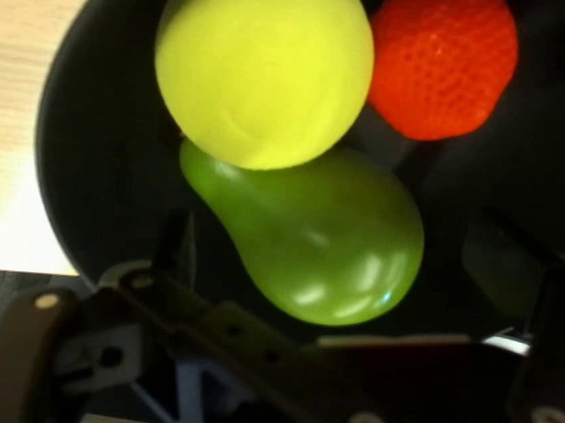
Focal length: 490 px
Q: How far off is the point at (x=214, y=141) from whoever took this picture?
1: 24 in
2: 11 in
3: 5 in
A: 3
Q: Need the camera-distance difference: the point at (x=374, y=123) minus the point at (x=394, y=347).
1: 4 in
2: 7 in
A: 1
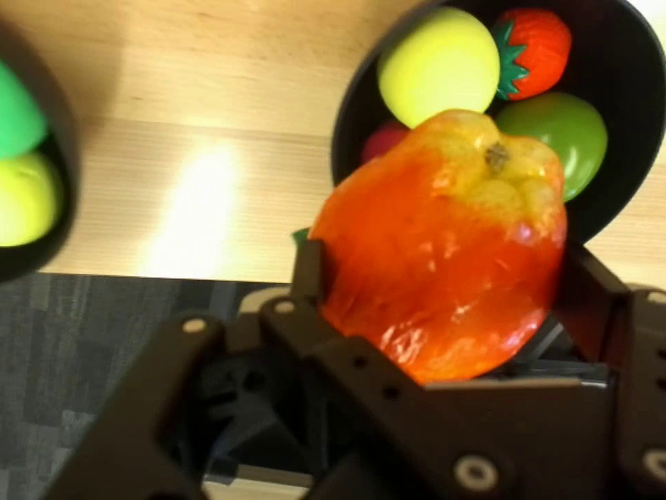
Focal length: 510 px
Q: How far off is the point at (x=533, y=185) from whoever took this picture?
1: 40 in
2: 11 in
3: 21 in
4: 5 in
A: 4
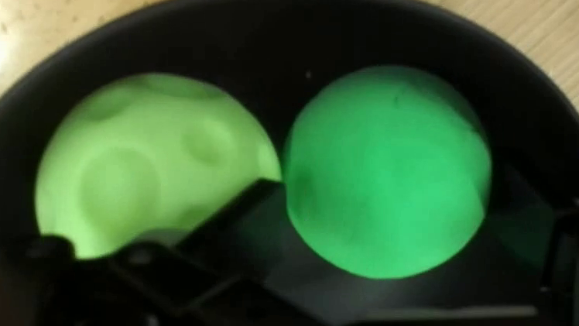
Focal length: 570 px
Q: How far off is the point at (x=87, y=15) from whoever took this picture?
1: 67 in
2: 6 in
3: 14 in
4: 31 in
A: 2
